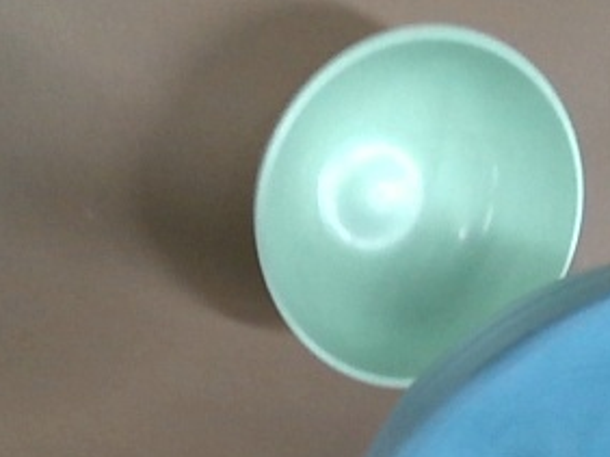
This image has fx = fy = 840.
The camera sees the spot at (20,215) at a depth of 32.3 centimeters.
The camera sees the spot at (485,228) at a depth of 35.8 centimeters.
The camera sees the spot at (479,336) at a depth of 14.0 centimeters.
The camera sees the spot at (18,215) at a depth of 32.2 centimeters.
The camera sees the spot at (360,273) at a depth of 35.1 centimeters.
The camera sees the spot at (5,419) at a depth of 33.3 centimeters.
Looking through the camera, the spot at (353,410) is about 38.0 centimeters away.
